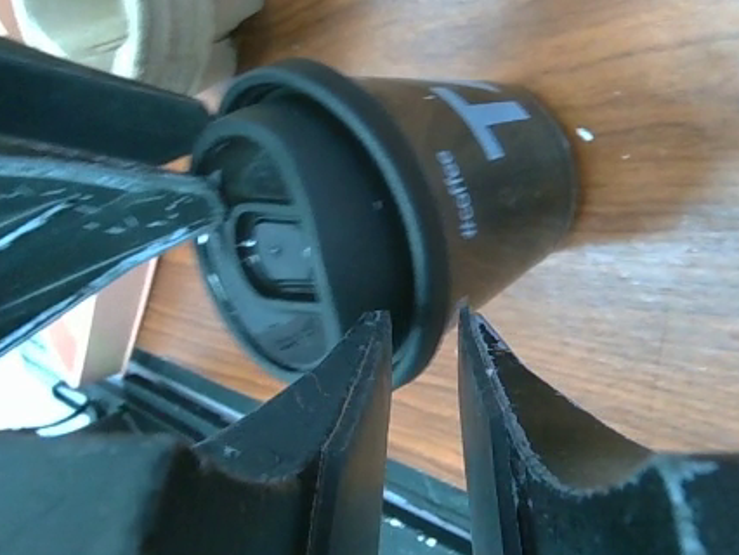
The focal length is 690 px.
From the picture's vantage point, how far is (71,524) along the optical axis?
3.3 cm

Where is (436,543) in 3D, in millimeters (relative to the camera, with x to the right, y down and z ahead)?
(33, 131, 341)

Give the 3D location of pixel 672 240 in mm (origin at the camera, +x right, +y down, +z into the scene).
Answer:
(94, -12, 205)

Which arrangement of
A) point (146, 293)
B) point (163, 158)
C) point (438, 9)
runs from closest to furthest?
point (163, 158), point (438, 9), point (146, 293)

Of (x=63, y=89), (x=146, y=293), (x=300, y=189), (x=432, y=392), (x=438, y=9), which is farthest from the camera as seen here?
(x=146, y=293)

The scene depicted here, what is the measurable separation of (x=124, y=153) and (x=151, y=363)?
1.181ft

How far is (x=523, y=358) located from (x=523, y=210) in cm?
9.4

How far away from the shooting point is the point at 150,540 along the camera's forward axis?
0.03 m

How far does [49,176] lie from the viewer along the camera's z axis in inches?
6.34

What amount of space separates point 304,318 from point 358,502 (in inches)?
3.68

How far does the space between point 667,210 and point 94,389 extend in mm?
534

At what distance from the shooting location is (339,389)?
0.329ft

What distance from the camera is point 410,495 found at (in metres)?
0.35

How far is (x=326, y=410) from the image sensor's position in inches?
3.64

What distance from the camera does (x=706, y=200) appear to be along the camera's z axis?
0.19 meters

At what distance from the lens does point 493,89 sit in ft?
0.69

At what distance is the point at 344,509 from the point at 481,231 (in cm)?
11.0

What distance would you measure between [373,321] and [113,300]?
0.39 metres

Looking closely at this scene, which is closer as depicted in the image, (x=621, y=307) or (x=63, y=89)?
(x=63, y=89)

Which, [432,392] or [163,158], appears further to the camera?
[432,392]

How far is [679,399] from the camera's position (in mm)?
221

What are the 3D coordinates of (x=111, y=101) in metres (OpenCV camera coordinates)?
(-0.074, -0.051, 0.200)

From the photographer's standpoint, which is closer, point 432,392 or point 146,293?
point 432,392
